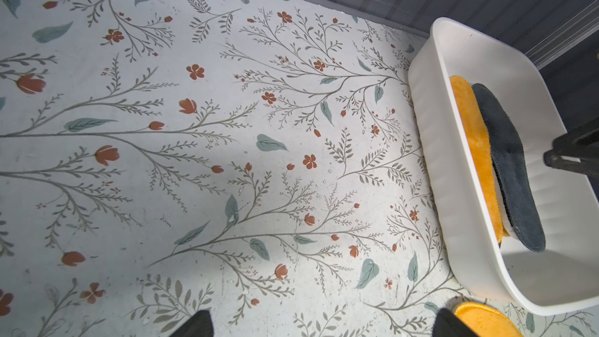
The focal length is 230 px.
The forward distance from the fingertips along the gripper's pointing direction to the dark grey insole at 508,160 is 25.5 cm.
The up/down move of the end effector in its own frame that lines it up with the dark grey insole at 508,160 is 2.3 cm down.
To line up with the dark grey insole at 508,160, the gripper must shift right.
